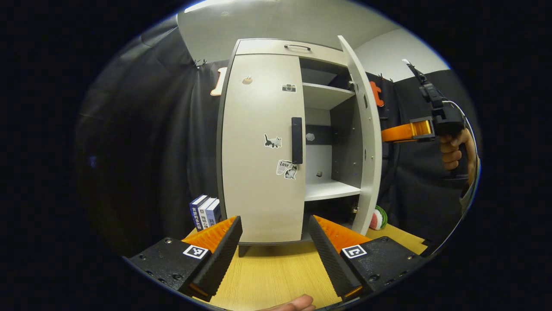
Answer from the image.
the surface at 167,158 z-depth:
555 mm.
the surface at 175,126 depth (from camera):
607 mm.
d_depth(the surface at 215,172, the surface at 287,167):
381 mm.
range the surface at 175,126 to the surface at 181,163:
250 mm.
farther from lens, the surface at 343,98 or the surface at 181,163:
The surface at 181,163.
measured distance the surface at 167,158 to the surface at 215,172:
308 mm.
